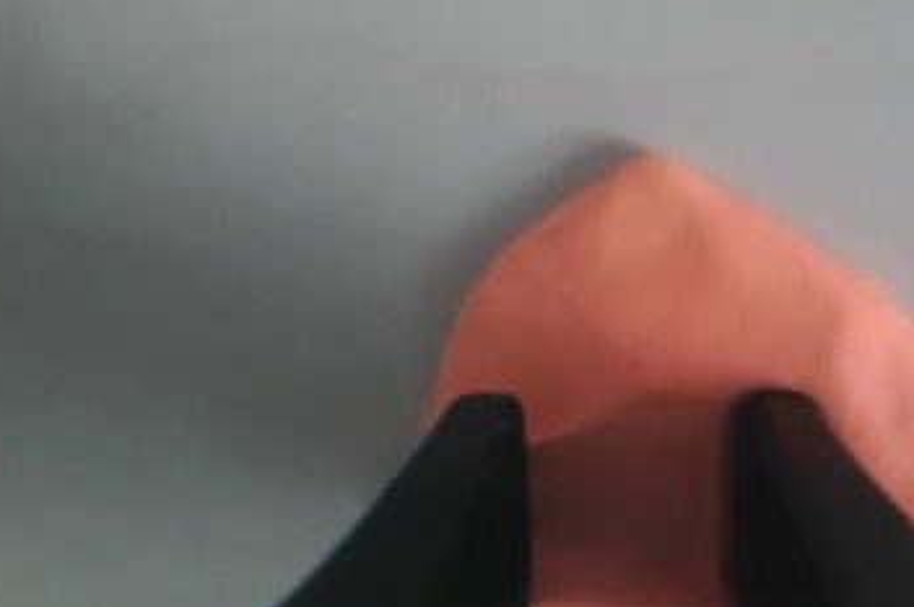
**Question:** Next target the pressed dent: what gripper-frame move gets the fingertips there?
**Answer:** Using the gripper's own axes, the move from the fingertips to the pressed dent is 0.2 centimeters right, 2.1 centimeters up and 0.2 centimeters back.

